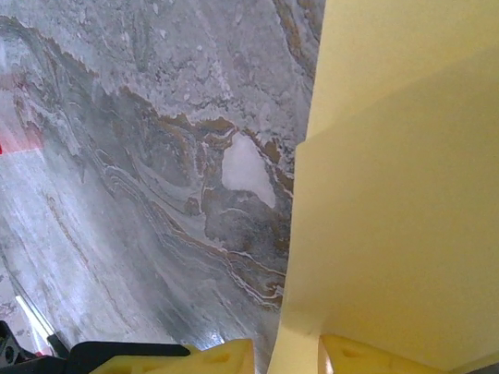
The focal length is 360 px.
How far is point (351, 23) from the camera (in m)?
0.065
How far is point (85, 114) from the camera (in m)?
0.161
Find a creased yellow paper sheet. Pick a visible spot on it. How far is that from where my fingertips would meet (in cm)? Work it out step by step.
Where the fingertips would meet: at (288, 354), depth ≈ 9.3 cm
Creased yellow paper sheet: at (435, 226), depth ≈ 6.6 cm
Forward = object depth - fingertip depth = 6.6 - 9.3 = -2.7 cm
Right of the fingertips ≈ 2.7 cm
Down from the fingertips ≈ -3.4 cm
Total distance = √(forward² + right² + down²) = √((-2.7)² + 2.7² + (-3.4)²) = 5.1 cm
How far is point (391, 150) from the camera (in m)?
0.067
